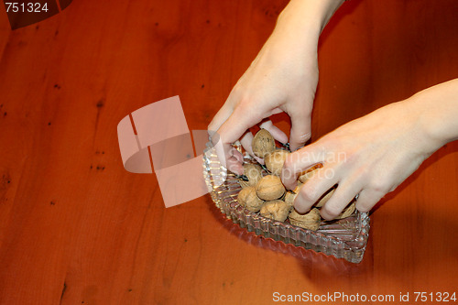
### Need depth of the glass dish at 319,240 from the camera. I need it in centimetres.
Looks like 76.7 cm.

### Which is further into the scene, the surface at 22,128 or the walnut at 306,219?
The farther one is the surface at 22,128.

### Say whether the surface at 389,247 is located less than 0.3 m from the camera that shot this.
no

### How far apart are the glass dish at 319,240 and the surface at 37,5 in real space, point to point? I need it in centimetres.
Somewhere around 62.3 cm.

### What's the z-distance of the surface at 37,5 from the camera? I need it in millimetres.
Its depth is about 1112 mm.

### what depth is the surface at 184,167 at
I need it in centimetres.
The surface at 184,167 sits about 87.7 cm away.

